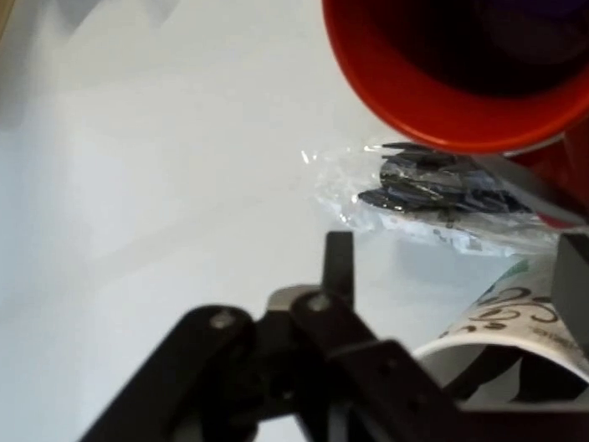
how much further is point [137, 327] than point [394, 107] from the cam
10.5 in
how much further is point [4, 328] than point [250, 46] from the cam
8.5 in
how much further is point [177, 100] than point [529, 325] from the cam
6.6 in
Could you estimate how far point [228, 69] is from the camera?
13.1 in
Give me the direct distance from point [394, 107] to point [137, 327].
12.6 in
